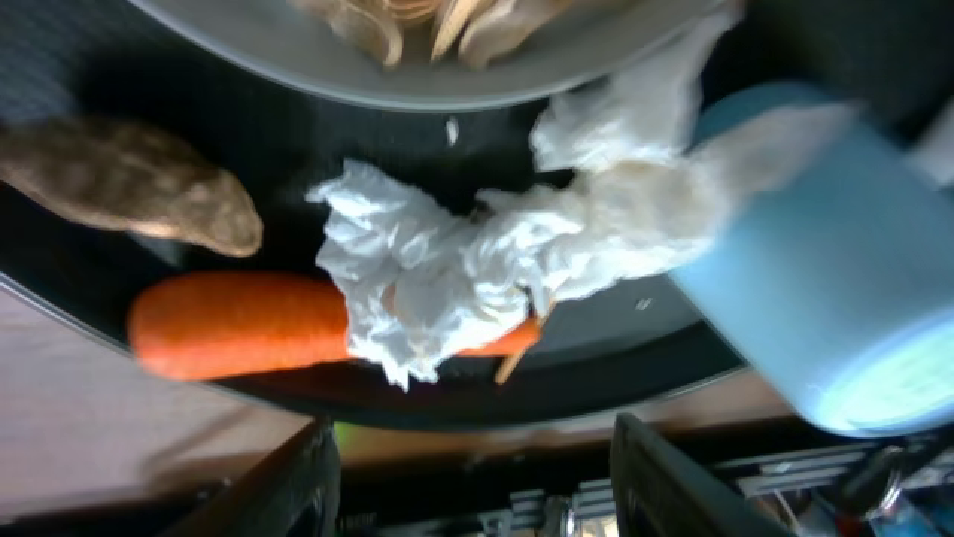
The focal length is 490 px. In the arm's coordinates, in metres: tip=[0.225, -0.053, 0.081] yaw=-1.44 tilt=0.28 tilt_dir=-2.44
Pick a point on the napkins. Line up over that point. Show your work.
Napkins: pixel (447, 254)
Going straight down, the gripper lands at: (442, 216)
Offset right in the picture ≈ 0.001 m
Offset up in the picture ≈ -0.008 m
Picture right, in the arm's axes = (cos(yaw), sin(yaw)) = (cos(-1.44), sin(-1.44)) = (0.130, -0.991)
Picture up, in the arm's axes = (-sin(yaw), cos(yaw)) = (0.991, 0.130)
Move = offset right · picture right + offset up · picture up = 0.001 · (0.130, -0.991) + (-0.008) · (0.991, 0.130) = (-0.008, -0.002) m
Target = tip + move = (0.225, -0.053) + (-0.008, -0.002) = (0.217, -0.055) m
Distance to move = √((-0.008)² + (-0.002)²) = 0.008 m
Lined up to begin with (within 0.02 m)? 0.008 < 0.02, so yes
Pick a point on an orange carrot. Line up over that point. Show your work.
Orange carrot: pixel (224, 325)
Going straight down, the gripper lands at: (442, 216)
Offset right in the picture ≈ -0.066 m
Offset up in the picture ≈ -0.017 m
Picture right, in the arm's axes = (cos(yaw), sin(yaw)) = (cos(-1.44), sin(-1.44)) = (0.130, -0.991)
Picture up, in the arm's axes = (-sin(yaw), cos(yaw)) = (0.991, 0.130)
Move = offset right · picture right + offset up · picture up = -0.066 · (0.130, -0.991) + (-0.017) · (0.991, 0.130) = (-0.025, 0.063) m
Target = tip + move = (0.225, -0.053) + (-0.025, 0.063) = (0.200, 0.010) m
Distance to move = √((-0.025)² + 0.063²) = 0.068 m
Lined up to begin with (within 0.02 m)? 0.068 ≥ 0.02, so no
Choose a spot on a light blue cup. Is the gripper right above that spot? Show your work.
Light blue cup: pixel (819, 284)
Going straight down, the gripper lands at: (442, 216)
Offset right in the picture ≈ 0.094 m
Offset up in the picture ≈ 0.006 m (as if seen from straight overhead; perspective puts the point's pixel below the landing spot)
Picture right, in the arm's axes = (cos(yaw), sin(yaw)) = (cos(-1.44), sin(-1.44)) = (0.130, -0.991)
Picture up, in the arm's axes = (-sin(yaw), cos(yaw)) = (0.991, 0.130)
Move = offset right · picture right + offset up · picture up = 0.094 · (0.130, -0.991) + 0.006 · (0.991, 0.130) = (0.018, -0.092) m
Target = tip + move = (0.225, -0.053) + (0.018, -0.092) = (0.243, -0.145) m
Distance to move = √(0.018² + (-0.092)²) = 0.094 m
Lined up (within 0.02 m)? 0.094 ≥ 0.02, so no
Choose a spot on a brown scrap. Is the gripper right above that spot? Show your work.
Brown scrap: pixel (134, 179)
Going straight down, the gripper lands at: (442, 216)
Offset right in the picture ≈ -0.075 m
Offset up in the picture ≈ 0.028 m
Picture right, in the arm's axes = (cos(yaw), sin(yaw)) = (cos(-1.44), sin(-1.44)) = (0.130, -0.991)
Picture up, in the arm's axes = (-sin(yaw), cos(yaw)) = (0.991, 0.130)
Move = offset right · picture right + offset up · picture up = -0.075 · (0.130, -0.991) + 0.028 · (0.991, 0.130) = (0.018, 0.078) m
Target = tip + move = (0.225, -0.053) + (0.018, 0.078) = (0.243, 0.025) m
Distance to move = √(0.018² + 0.078²) = 0.080 m
Lined up (within 0.02 m)? 0.080 ≥ 0.02, so no
